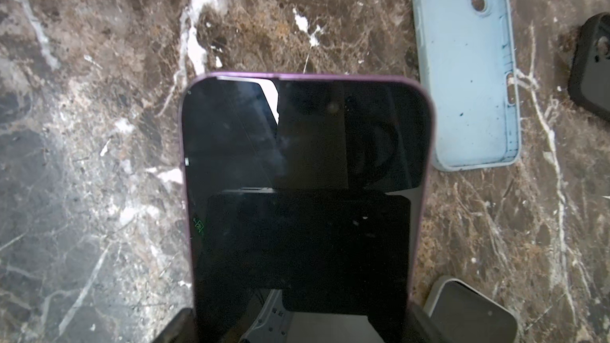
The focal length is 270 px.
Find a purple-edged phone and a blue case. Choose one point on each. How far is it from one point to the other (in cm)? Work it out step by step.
Purple-edged phone: at (335, 150), depth: about 7.4 cm
Blue case: at (464, 35), depth: about 19.5 cm
Difference across the image: about 14.1 cm
Depth difference = 19.5 - 7.4 = 12.1 cm
Total distance = sqrt(difference across the image^2 + depth difference^2) = sqrt(14.1^2 + 12.1^2) = 18.6 cm
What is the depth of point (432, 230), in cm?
18.3
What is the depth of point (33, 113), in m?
0.130
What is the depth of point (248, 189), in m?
0.076
